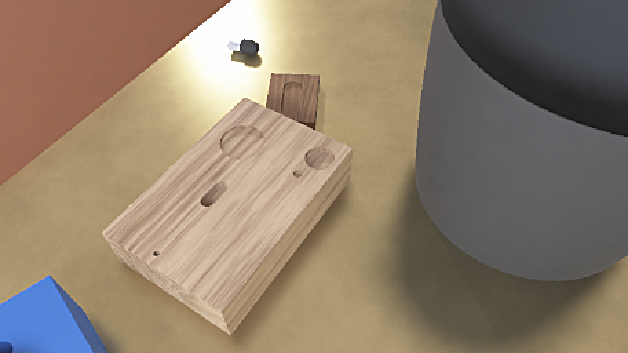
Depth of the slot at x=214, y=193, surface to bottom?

1.1 cm.

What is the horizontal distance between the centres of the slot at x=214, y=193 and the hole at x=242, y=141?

5.7 cm.

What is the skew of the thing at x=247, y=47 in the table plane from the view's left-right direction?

16 deg.

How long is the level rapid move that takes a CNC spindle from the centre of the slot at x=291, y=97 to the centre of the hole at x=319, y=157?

10.9 cm.

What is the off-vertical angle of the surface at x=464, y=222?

6 deg.

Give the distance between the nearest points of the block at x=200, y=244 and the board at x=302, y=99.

0.9 cm.

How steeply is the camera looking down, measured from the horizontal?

52 deg.

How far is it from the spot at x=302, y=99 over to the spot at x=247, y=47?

10.1 cm.

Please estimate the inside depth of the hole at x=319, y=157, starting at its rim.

0.6 cm.

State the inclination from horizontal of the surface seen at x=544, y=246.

85 deg.

